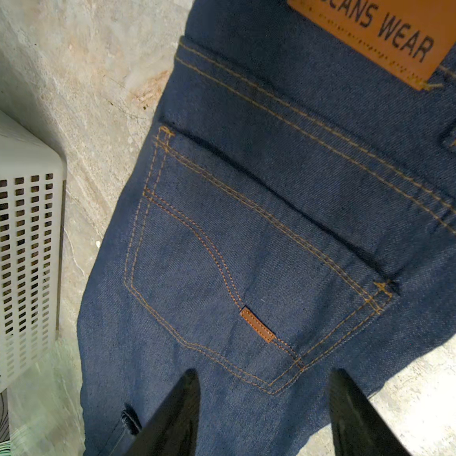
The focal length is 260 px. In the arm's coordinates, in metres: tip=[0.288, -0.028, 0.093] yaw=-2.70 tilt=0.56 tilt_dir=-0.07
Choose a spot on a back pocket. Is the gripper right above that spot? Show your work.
Back pocket: pixel (222, 278)
Where the gripper would land: (317, 302)
Offset right in the picture: about -0.068 m
Offset up in the picture: about 0.002 m
Picture right, in the arm's axes = (cos(yaw), sin(yaw)) = (cos(-2.70), sin(-2.70)) = (-0.904, -0.427)
Picture up, in the arm's axes = (-sin(yaw), cos(yaw)) = (0.427, -0.904)
Move = offset right * picture right + offset up * picture up = -0.068 * (-0.904, -0.427) + 0.002 * (0.427, -0.904) = (0.062, 0.027) m
Goal = tip + move = (0.288, -0.028) + (0.062, 0.027) = (0.350, -0.001) m
Length of the move = sqrt(0.062^2 + 0.027^2) = 0.068 m
Lined up (within 0.02 m)? 0.068 >= 0.02, so no
